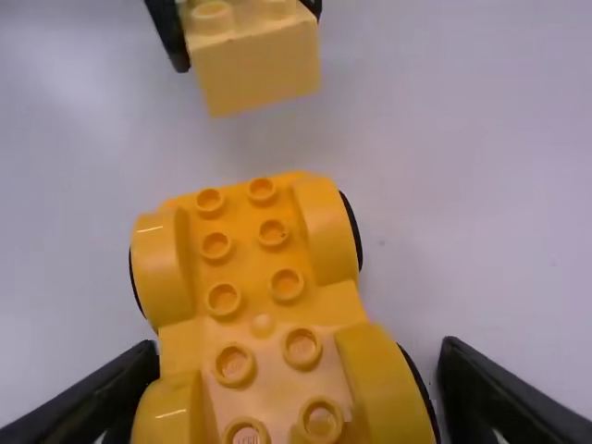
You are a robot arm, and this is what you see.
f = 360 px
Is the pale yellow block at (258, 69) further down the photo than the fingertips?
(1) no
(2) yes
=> (1)
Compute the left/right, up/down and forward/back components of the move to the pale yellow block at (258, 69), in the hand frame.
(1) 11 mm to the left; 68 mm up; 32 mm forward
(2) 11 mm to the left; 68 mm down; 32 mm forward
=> (1)
